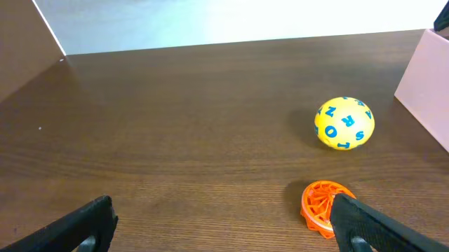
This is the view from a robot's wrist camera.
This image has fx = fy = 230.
Considering the yellow ball at pixel (x=344, y=117) and the orange toy at pixel (x=321, y=190), the one nearest the gripper tips turns out to be the orange toy.
